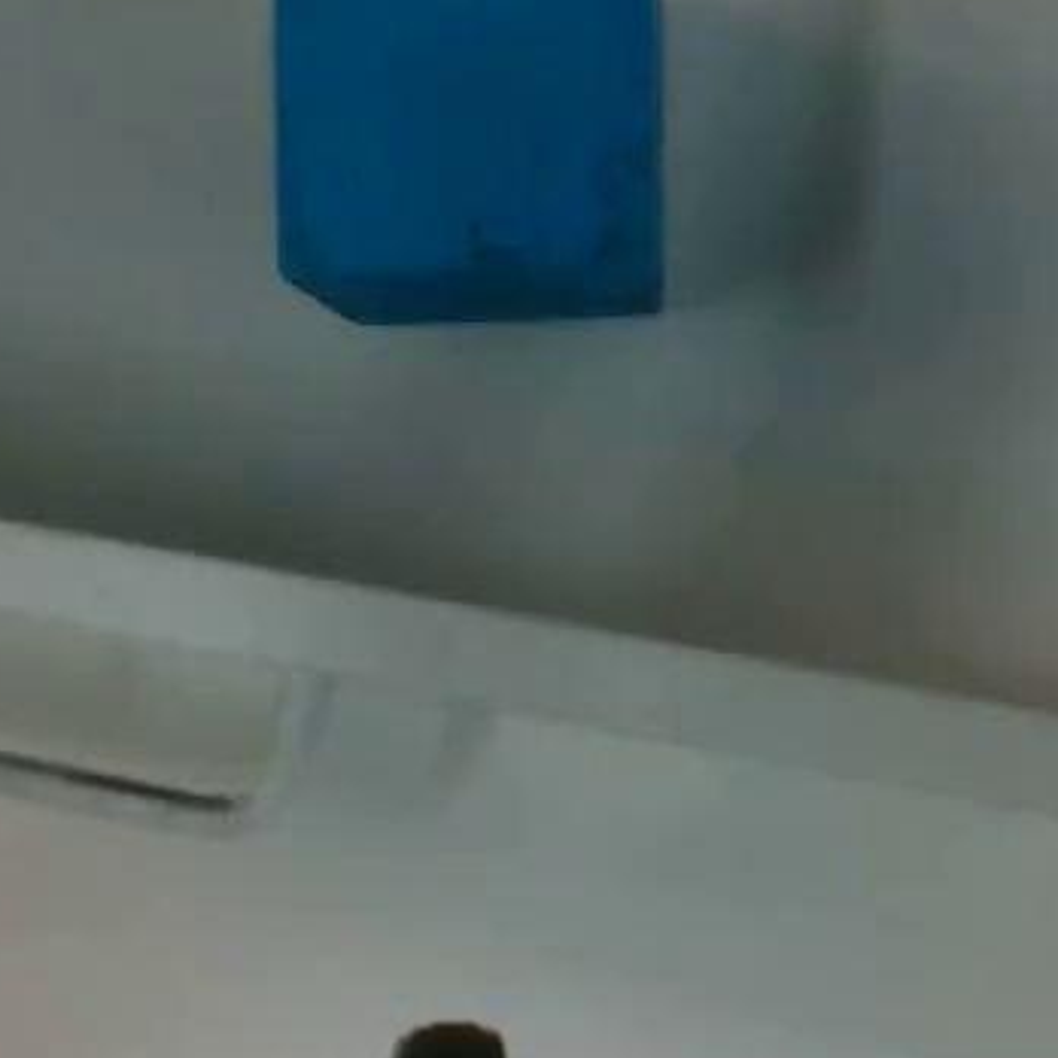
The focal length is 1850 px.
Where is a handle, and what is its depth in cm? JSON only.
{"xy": [83, 746], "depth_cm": 29.6}
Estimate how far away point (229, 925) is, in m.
0.292
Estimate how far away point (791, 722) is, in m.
0.233
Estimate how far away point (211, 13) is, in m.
0.303
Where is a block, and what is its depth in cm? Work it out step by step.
Pixel: (469, 92)
Edge pixels: (275, 100), (661, 100)
Size in the image = 661 - 275 = 386 px
True size ≈ 5.0 cm
Depth = focal length * true size / size in the image = 1850 * 5.0 / 386 = 24.0 cm
